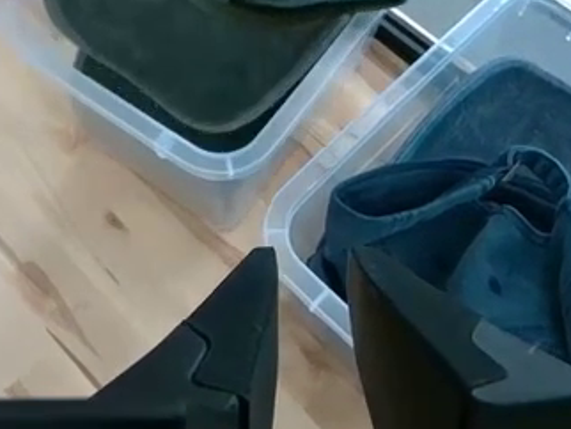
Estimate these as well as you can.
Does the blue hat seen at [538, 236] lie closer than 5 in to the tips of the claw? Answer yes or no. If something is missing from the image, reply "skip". no
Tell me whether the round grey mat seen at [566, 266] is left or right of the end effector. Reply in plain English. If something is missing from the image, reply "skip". skip
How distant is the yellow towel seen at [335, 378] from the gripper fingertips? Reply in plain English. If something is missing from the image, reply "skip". skip
